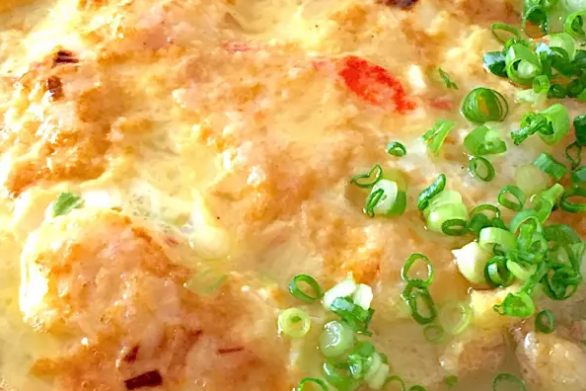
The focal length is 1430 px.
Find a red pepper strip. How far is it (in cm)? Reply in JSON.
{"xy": [376, 86], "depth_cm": 25.5}
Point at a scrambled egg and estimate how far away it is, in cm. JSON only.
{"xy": [215, 196], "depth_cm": 24.3}
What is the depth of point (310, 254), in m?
0.24
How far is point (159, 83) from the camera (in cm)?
25.4
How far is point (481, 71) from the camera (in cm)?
26.3
